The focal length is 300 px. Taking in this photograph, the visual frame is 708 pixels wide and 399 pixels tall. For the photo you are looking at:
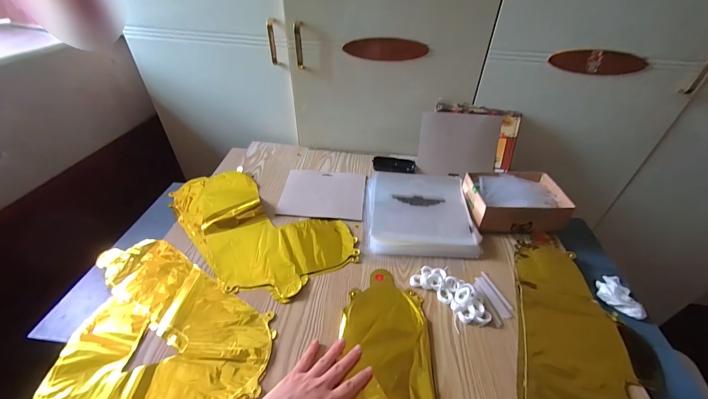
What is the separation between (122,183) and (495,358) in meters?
1.216

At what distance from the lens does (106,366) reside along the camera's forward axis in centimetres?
41.4

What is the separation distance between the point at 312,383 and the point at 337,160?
0.580m

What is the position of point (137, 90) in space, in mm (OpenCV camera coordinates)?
(-752, -377, 1044)

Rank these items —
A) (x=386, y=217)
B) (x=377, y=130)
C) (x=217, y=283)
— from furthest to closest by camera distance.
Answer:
1. (x=377, y=130)
2. (x=386, y=217)
3. (x=217, y=283)

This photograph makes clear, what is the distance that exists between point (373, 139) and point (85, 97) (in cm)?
86.4

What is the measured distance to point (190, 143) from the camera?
111.4cm

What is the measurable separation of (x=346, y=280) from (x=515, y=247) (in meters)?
0.352

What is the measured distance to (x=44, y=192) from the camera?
831 millimetres

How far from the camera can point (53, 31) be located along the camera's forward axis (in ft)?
3.138

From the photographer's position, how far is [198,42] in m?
1.043

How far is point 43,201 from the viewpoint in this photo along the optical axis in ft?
2.711

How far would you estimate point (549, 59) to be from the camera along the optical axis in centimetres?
69.5

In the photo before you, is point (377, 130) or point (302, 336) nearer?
point (302, 336)

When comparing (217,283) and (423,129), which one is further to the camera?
(423,129)

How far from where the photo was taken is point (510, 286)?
0.541 metres

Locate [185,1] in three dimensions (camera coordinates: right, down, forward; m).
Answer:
(-0.602, -0.706, 1.077)

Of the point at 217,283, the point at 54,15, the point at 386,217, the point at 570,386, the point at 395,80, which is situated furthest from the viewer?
the point at 54,15

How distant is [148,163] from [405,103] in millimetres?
978

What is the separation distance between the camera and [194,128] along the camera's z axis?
3.643 ft

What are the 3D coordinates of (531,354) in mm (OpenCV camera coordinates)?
(263, 229, 445)

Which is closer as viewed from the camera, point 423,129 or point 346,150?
point 423,129

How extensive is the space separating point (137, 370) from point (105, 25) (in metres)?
1.078
